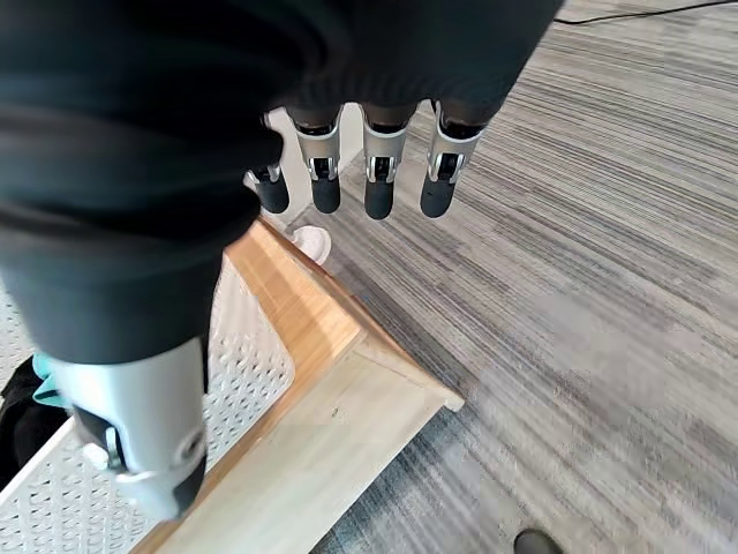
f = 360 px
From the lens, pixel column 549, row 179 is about 69.0 centimeters away.
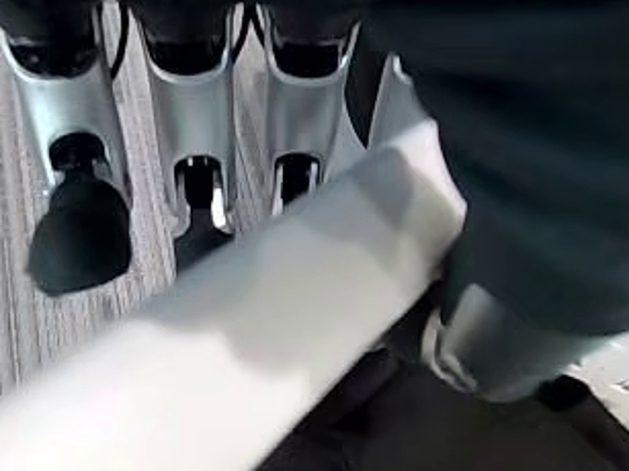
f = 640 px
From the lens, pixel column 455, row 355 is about 10.0 centimeters away.
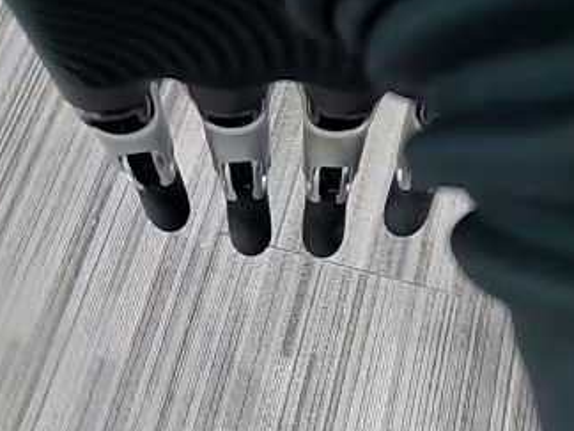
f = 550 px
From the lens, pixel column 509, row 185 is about 6.2 centimeters away.
